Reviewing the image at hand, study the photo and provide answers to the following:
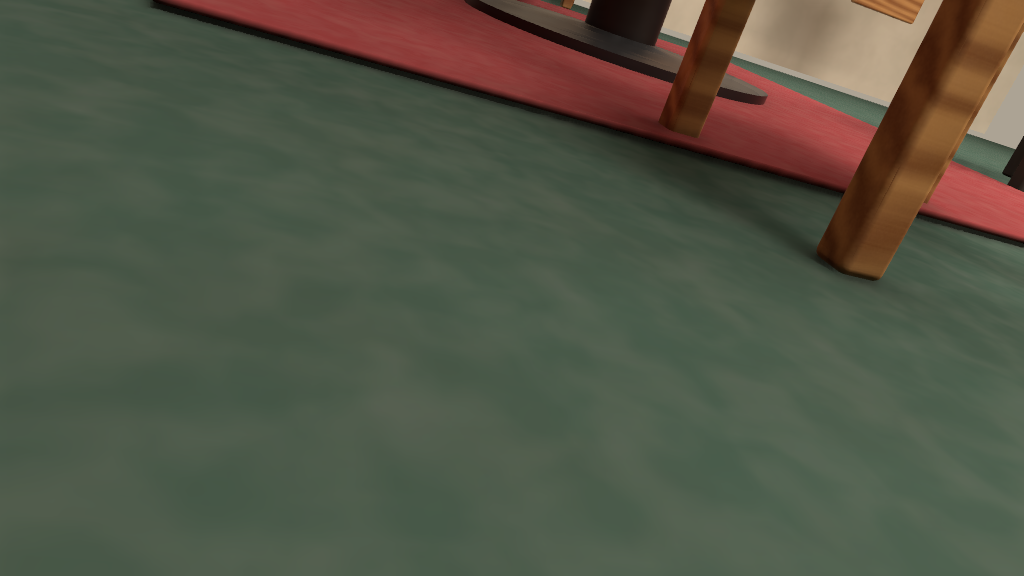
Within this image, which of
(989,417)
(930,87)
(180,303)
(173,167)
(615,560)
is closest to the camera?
(615,560)

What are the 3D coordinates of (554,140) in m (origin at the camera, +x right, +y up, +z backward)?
(0.042, 0.146, -0.754)

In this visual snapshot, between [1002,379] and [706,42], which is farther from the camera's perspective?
[706,42]

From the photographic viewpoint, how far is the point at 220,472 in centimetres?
21.3

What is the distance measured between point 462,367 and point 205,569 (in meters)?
0.139

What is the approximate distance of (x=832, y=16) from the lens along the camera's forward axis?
213.40 inches

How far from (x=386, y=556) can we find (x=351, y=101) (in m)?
0.504

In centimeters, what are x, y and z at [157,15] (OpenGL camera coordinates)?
(-32.9, 25.3, -70.7)

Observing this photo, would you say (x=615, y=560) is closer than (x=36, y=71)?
Yes

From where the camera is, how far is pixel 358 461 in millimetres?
236

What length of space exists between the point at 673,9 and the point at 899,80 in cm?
195.4

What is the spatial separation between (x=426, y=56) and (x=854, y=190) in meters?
0.494

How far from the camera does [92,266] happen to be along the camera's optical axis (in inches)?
11.35

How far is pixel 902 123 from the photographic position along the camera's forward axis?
589 millimetres

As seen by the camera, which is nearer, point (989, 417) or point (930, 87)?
point (989, 417)

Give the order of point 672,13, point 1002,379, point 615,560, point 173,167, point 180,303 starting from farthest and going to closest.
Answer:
point 672,13, point 1002,379, point 173,167, point 180,303, point 615,560

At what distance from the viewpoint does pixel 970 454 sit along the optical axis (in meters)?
0.383

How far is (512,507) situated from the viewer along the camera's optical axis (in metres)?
0.239

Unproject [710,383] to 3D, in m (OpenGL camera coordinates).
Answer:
(0.095, -0.046, -0.364)

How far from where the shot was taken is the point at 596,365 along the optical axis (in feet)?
1.129

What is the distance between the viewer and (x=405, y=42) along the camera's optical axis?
0.925 m

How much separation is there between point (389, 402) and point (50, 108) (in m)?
0.293

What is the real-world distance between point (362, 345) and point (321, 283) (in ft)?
0.164
